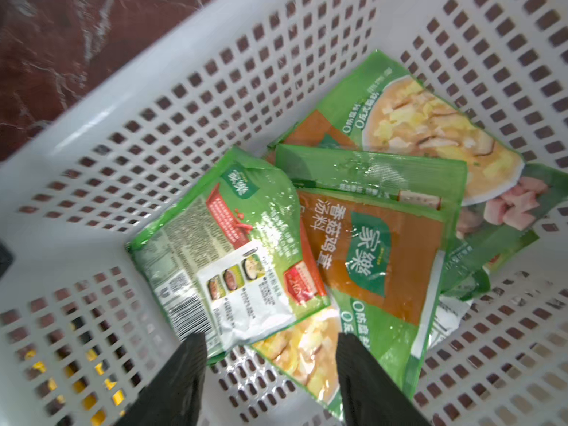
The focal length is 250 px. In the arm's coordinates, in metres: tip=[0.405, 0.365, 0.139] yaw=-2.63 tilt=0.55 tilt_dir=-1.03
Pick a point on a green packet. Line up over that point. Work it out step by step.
Green packet: pixel (223, 258)
Where the gripper would land: (273, 291)
Gap right in the image ≈ -0.041 m
Gap up in the image ≈ 0.019 m
Image right, in the arm's axes = (cos(yaw), sin(yaw)) = (cos(-2.63), sin(-2.63)) = (-0.872, -0.490)
Image up, in the arm's axes = (-sin(yaw), cos(yaw)) = (0.490, -0.872)
Move = gap right * image right + gap up * image up = -0.041 * (-0.872, -0.490) + 0.019 * (0.490, -0.872) = (0.045, 0.004) m
Target = tip + move = (0.405, 0.365) + (0.045, 0.004) = (0.450, 0.369) m
Distance to move = sqrt(0.045^2 + 0.004^2) = 0.045 m
Lined up before moving (within 0.02 m)? 0.045 >= 0.02, so no
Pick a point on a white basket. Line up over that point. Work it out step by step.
White basket: pixel (522, 55)
Where the gripper would land: (273, 291)
Gap right in the image ≈ 0.143 m
Gap up in the image ≈ 0.135 m
Image right, in the arm's axes = (cos(yaw), sin(yaw)) = (cos(-2.63), sin(-2.63)) = (-0.872, -0.490)
Image up, in the arm's axes = (-sin(yaw), cos(yaw)) = (0.490, -0.872)
Move = gap right * image right + gap up * image up = 0.143 * (-0.872, -0.490) + 0.135 * (0.490, -0.872) = (-0.059, -0.188) m
Target = tip + move = (0.405, 0.365) + (-0.059, -0.188) = (0.346, 0.177) m
Distance to move = sqrt((-0.059)^2 + (-0.188)^2) = 0.197 m
Lined up before moving (within 0.02 m)? 0.197 >= 0.02, so no
